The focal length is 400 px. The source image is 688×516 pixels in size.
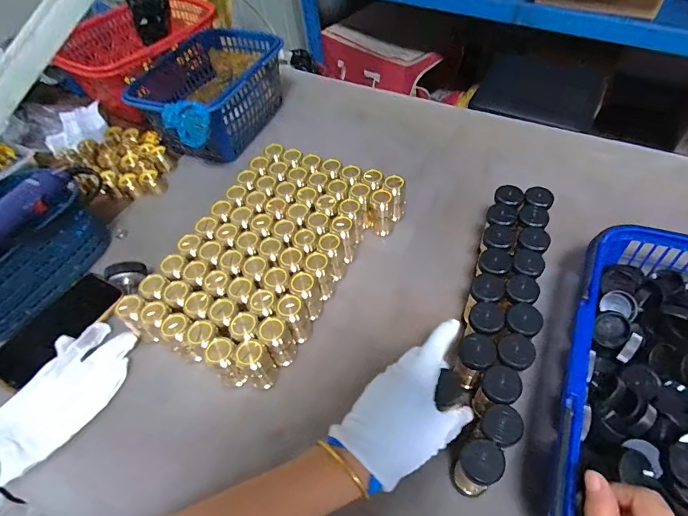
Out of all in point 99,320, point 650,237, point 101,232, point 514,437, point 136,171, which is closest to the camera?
point 514,437

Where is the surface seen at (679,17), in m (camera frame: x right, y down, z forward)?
(0.805, -0.575, 0.911)

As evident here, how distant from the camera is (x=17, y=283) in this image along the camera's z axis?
1.614ft

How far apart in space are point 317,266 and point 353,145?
0.28 meters

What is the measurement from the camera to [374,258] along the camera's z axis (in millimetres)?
535

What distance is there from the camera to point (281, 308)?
43.5cm

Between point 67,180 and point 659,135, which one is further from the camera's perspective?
point 659,135

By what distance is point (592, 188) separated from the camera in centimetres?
55.0

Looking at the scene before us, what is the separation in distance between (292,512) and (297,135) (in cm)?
57.2

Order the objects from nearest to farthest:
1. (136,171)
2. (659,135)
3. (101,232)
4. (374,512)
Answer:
1. (374,512)
2. (101,232)
3. (136,171)
4. (659,135)

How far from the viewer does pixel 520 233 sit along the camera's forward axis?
436 mm

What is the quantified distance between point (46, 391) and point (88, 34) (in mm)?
657

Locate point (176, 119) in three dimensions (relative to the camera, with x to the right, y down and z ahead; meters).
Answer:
(-0.232, -0.191, 0.581)

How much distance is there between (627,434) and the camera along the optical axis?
32.6 centimetres

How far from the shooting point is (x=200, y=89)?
0.77 m

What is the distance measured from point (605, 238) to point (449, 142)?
0.30 m

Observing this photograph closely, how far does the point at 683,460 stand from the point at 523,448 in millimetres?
126

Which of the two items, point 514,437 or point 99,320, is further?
point 99,320

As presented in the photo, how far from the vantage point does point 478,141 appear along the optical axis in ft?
2.04

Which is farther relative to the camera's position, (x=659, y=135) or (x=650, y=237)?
(x=659, y=135)

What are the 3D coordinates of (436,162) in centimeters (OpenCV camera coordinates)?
(14.5, -14.7, 60.7)

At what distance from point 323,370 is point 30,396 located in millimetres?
313

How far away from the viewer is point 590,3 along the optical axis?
95.7cm
